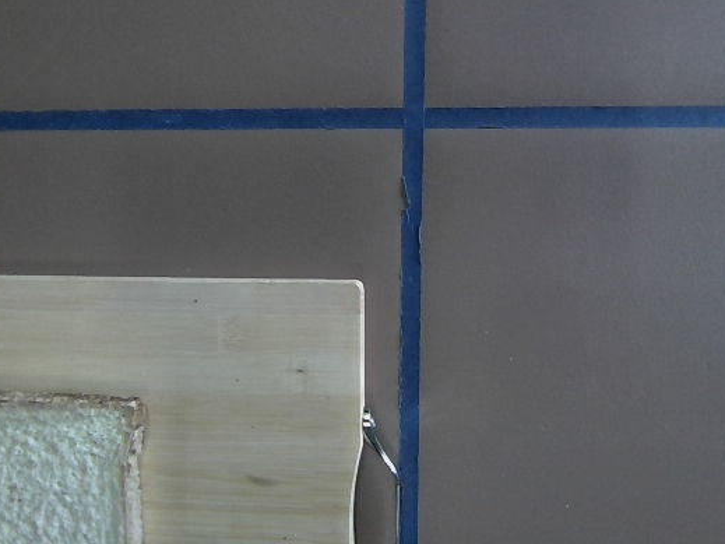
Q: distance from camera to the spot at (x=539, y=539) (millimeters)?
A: 326 millimeters
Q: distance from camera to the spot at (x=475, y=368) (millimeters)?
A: 324 millimeters
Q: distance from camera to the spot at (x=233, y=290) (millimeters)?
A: 321 millimeters
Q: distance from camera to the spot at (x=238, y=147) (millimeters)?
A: 329 millimeters
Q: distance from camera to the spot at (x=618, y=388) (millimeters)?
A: 318 millimeters
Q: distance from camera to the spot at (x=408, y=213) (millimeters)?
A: 323 millimeters
